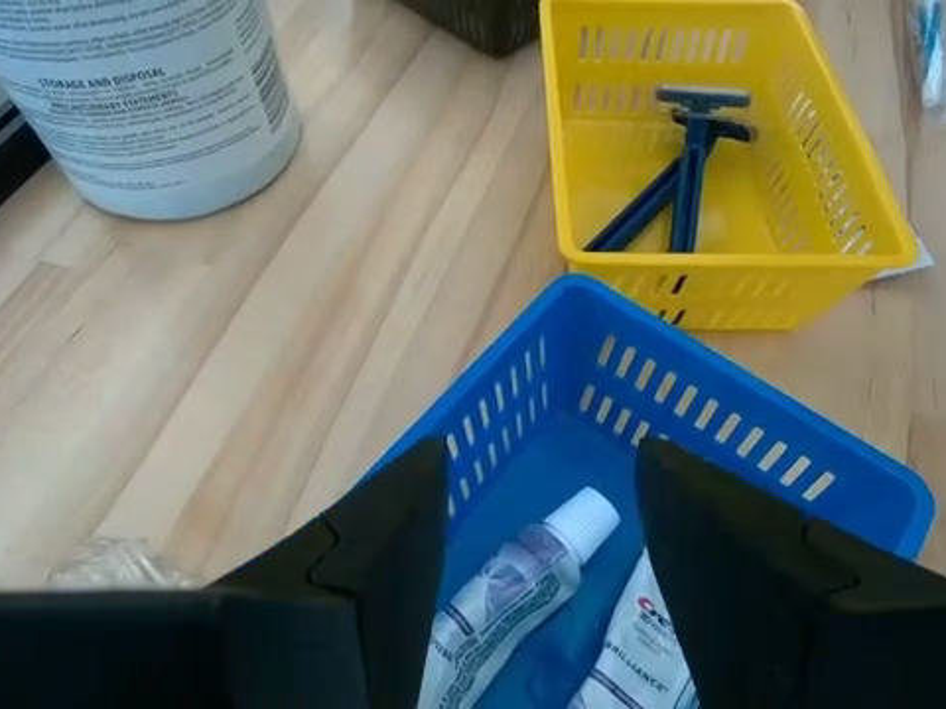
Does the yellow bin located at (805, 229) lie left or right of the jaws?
I'd say right.

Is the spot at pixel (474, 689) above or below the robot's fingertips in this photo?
The spot at pixel (474, 689) appears below the robot's fingertips in the photo.

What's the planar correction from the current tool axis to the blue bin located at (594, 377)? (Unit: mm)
Shift 24 millimeters right and 21 millimeters down.

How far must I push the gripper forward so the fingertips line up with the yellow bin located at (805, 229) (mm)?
Around 158 millimeters forward.

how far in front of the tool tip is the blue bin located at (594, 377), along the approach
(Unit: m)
0.097 meters more.

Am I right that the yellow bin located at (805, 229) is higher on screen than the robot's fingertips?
Yes.

